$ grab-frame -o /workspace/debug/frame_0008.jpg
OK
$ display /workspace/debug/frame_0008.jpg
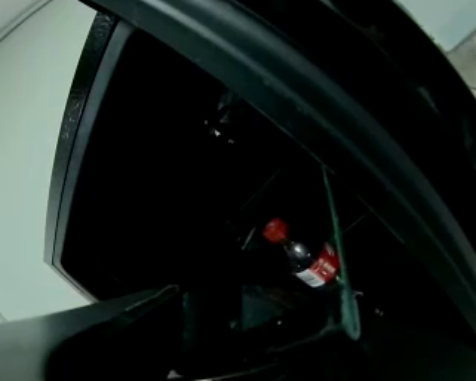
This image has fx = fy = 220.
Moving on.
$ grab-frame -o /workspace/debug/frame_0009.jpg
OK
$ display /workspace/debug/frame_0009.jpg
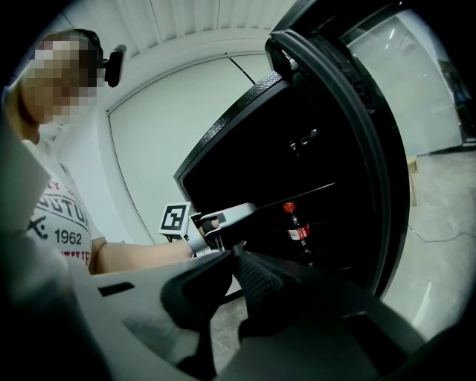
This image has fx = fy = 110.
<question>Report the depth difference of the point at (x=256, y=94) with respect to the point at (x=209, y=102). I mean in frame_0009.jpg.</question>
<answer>about -74.7 centimeters</answer>
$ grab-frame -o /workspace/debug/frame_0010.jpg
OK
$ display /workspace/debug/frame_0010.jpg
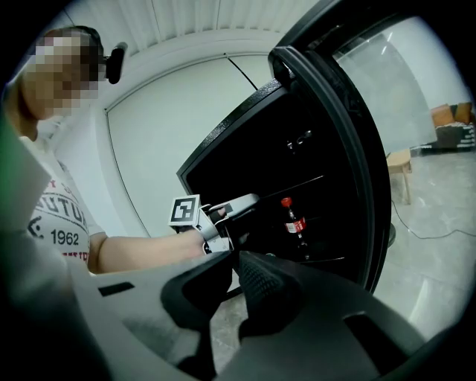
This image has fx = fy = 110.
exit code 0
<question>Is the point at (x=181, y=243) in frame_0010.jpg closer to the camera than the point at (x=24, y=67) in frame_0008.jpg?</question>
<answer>yes</answer>
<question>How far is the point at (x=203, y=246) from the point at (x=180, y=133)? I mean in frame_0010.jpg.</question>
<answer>about 101.3 centimeters</answer>
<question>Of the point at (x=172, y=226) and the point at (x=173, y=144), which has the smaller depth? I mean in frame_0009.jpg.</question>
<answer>the point at (x=172, y=226)</answer>
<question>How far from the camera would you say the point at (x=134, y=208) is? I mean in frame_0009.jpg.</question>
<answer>about 79.6 centimeters</answer>
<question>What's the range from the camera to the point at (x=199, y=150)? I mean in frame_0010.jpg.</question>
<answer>about 25.1 centimeters</answer>
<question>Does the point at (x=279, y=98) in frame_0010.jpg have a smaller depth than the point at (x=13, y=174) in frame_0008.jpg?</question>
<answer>yes</answer>
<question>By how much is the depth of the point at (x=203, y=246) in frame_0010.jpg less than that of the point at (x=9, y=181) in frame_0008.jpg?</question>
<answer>50.8 centimeters</answer>
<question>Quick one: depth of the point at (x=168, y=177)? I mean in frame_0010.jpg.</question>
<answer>about 85.7 centimeters</answer>
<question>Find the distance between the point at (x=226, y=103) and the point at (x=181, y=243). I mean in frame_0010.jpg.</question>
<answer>about 121.9 centimeters</answer>
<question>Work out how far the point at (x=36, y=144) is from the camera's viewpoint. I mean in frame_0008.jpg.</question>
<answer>about 76.5 centimeters</answer>
